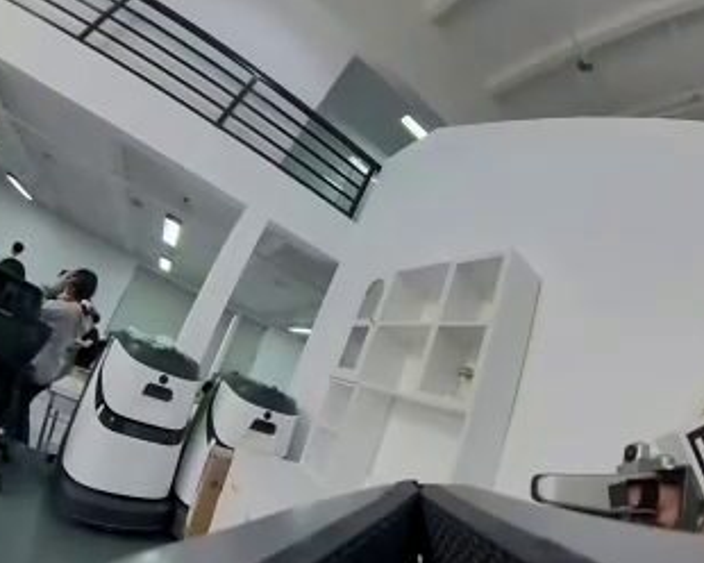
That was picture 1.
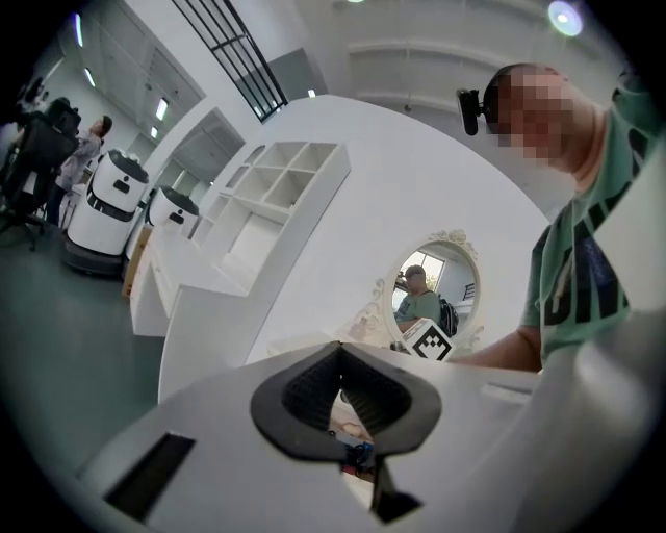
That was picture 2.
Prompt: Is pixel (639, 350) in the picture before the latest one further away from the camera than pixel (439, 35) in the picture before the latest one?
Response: nope

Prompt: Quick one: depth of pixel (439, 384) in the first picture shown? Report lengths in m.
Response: Roughly 1.36 metres.

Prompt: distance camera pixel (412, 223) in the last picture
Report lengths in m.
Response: About 0.90 metres.

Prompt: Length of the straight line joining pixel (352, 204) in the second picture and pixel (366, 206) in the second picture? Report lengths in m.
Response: The distance is about 0.11 metres.

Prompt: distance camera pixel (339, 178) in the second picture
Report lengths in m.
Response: The depth is 1.10 metres.

